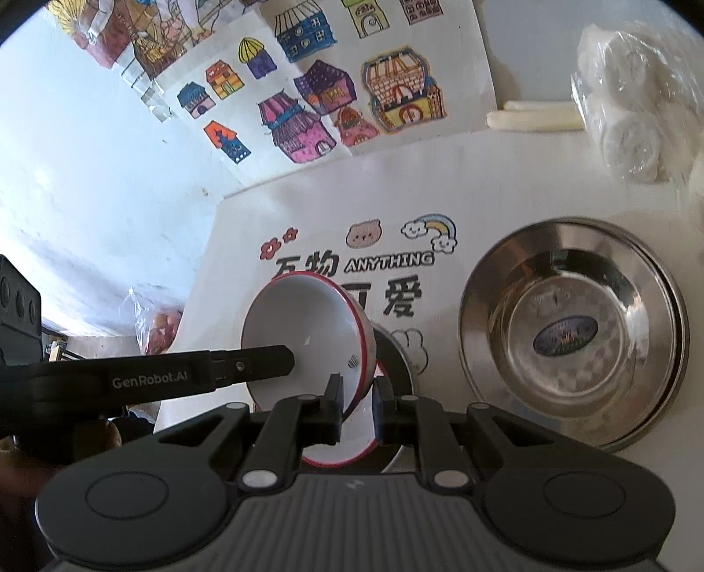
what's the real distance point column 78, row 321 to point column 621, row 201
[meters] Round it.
About 2.75 meters
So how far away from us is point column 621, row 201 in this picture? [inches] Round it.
About 8 inches
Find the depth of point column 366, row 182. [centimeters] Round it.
About 36 centimeters
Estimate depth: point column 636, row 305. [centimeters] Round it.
About 17 centimeters
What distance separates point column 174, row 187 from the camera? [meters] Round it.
About 0.49 meters
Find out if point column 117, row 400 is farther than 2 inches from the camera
Yes
